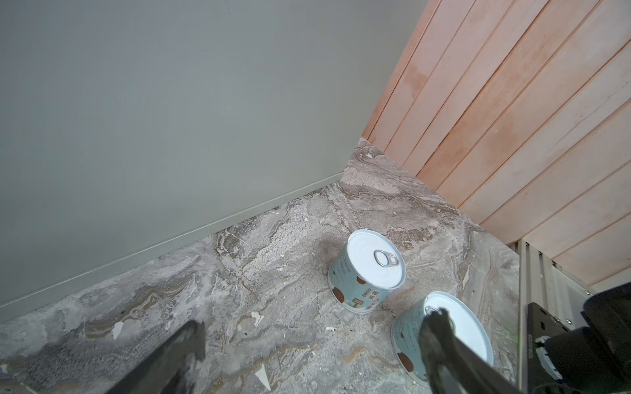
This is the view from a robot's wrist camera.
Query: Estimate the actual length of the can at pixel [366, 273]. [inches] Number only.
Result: 4
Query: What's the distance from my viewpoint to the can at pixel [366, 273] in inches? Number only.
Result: 9
